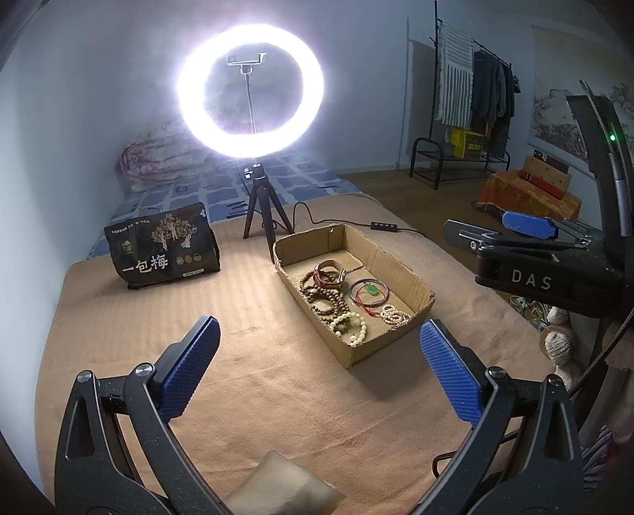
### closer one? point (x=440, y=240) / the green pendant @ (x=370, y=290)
green pendant @ (x=370, y=290)

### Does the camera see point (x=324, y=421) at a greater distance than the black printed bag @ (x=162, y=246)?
no

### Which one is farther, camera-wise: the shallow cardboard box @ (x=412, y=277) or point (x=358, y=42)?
point (x=358, y=42)

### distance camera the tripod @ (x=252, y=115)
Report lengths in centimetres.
39.0

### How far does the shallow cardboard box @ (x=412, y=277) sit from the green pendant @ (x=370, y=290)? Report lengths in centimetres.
8.2

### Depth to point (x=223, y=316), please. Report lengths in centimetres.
38.3

